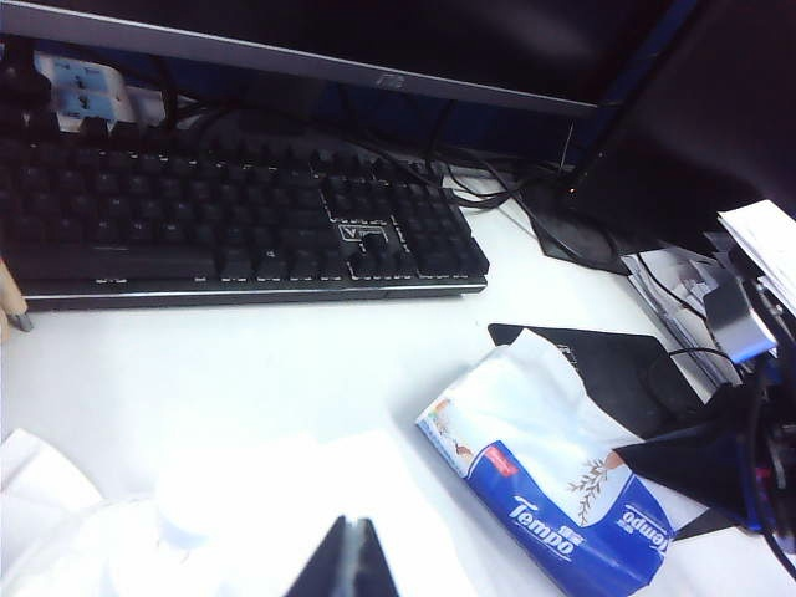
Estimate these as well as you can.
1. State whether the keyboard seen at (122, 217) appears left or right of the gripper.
left
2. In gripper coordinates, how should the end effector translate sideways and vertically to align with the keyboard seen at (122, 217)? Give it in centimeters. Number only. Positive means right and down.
[-16.7, 4.3]
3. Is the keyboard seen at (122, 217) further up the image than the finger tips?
yes
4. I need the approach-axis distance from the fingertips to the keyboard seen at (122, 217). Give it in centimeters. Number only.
25.9
